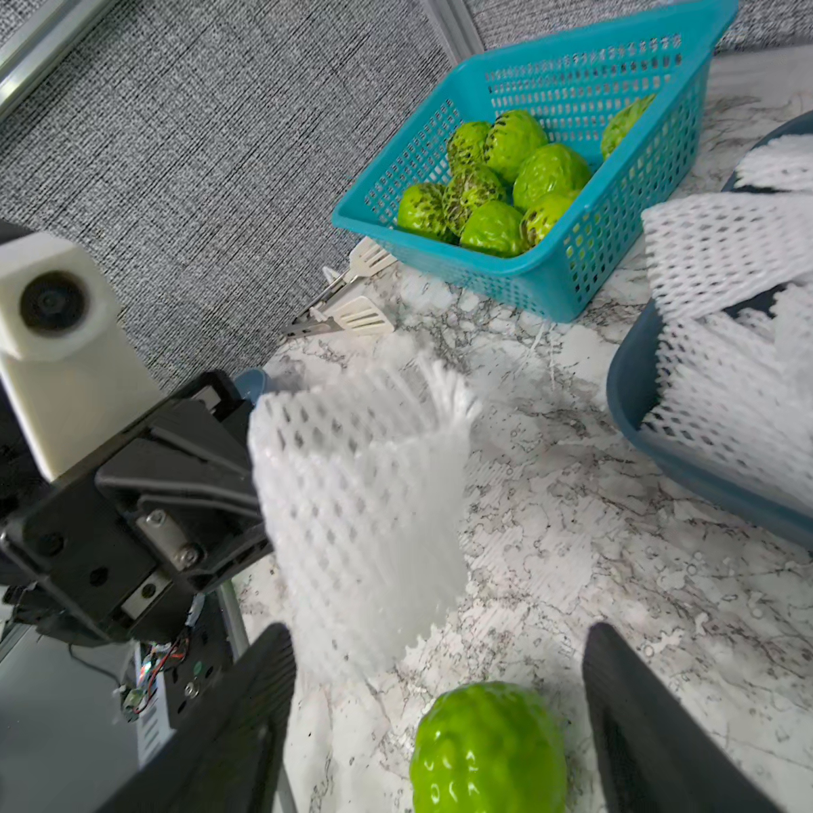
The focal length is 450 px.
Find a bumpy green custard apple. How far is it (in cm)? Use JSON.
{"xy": [486, 755], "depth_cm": 20.5}
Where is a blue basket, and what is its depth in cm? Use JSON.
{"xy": [577, 74], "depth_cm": 45.8}
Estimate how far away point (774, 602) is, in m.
0.230
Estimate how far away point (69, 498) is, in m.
0.154
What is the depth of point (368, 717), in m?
0.315
